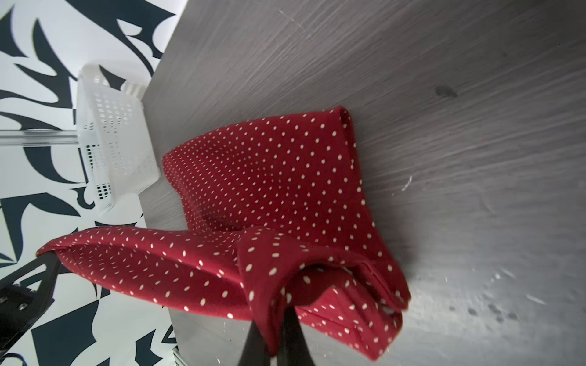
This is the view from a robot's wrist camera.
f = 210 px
> does point [174, 126] sit closer to the lens than point [398, 43] does
Reply YES or NO.
NO
> Could you check if point [288, 135] is closer to the camera than 8.3 cm? Reply YES or NO.
NO
> Please tell me the depth of point [431, 285] as seen from the camera. I need it in cm. Number only.
15.3
> So how far away from us is point [257, 189] in this picture (cm)? Number only.
23.4
> Estimate how far from the lens point [94, 169] is. I need it in cm. Number only.
64.1
